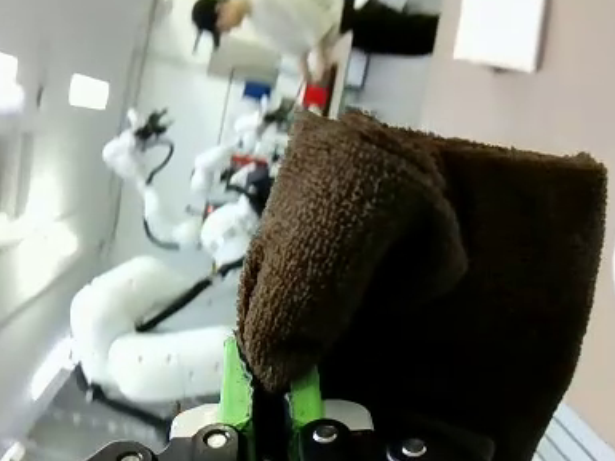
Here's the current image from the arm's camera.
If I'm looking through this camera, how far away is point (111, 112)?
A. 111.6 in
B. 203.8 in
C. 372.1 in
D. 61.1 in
B. 203.8 in
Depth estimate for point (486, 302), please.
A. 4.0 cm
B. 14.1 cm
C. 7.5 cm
B. 14.1 cm
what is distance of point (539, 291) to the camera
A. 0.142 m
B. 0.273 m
A. 0.142 m
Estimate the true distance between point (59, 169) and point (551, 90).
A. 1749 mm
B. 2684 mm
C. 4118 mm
C. 4118 mm
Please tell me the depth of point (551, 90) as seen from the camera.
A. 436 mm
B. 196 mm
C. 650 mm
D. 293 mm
C. 650 mm
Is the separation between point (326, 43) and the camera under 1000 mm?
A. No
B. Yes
A. No
